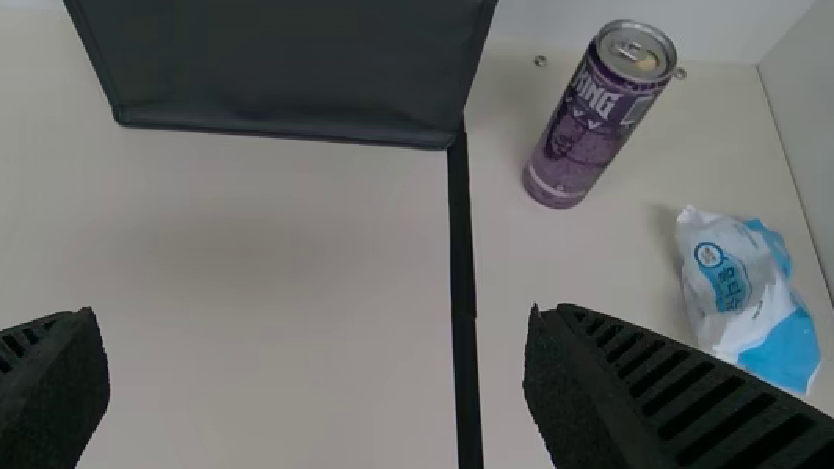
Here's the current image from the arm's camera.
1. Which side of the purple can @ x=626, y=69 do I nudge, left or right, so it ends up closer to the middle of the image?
right
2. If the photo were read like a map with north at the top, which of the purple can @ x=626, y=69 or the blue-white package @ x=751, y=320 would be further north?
the purple can
